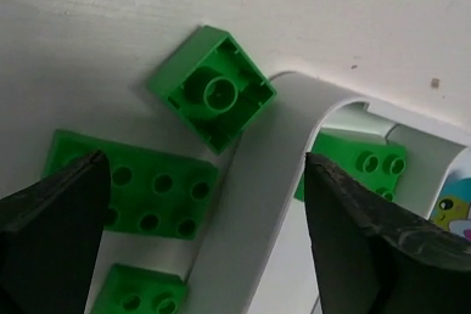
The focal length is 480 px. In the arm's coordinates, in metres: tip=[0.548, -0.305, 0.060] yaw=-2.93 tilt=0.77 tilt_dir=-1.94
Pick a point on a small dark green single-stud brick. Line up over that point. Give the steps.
Small dark green single-stud brick: at (213, 87)
Where the gripper would land: (162, 130)
Offset right in the image ≈ 0.013 m
Offset up in the image ≈ 0.019 m
Image right, in the arm's axes = (cos(yaw), sin(yaw)) = (cos(-2.93), sin(-2.93)) = (-0.978, -0.210)
Image up, in the arm's axes = (-sin(yaw), cos(yaw)) = (0.210, -0.978)
Move = offset right · image right + offset up · image up = 0.013 · (-0.978, -0.210) + 0.019 · (0.210, -0.978) = (-0.009, -0.021) m
New position = tip + move = (0.548, -0.305) + (-0.009, -0.021) = (0.539, -0.326) m
Distance to move = √((-0.009)² + (-0.021)²) = 0.023 m
Lined up before the move (within 0.02 m)? 0.023 ≥ 0.02, so no
